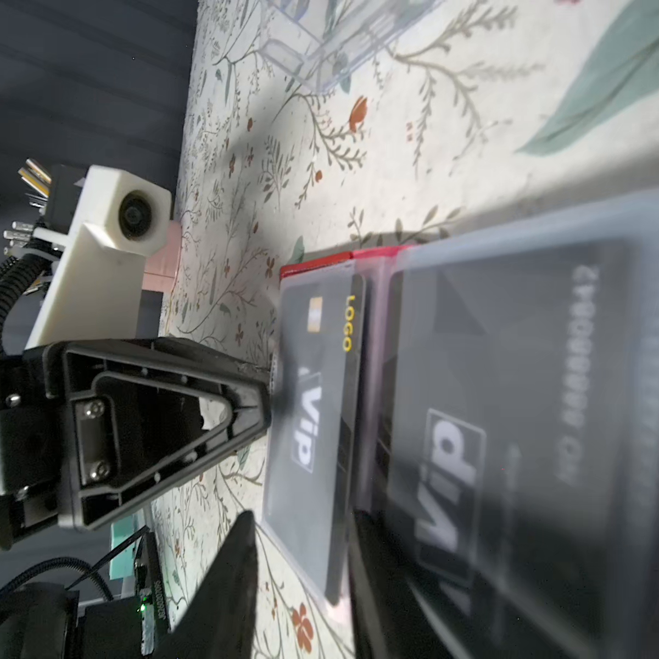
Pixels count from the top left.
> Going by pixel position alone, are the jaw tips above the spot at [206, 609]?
Yes.
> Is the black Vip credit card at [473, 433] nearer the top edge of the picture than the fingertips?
Yes.
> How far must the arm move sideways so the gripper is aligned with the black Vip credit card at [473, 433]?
Something like 2.9 cm right.
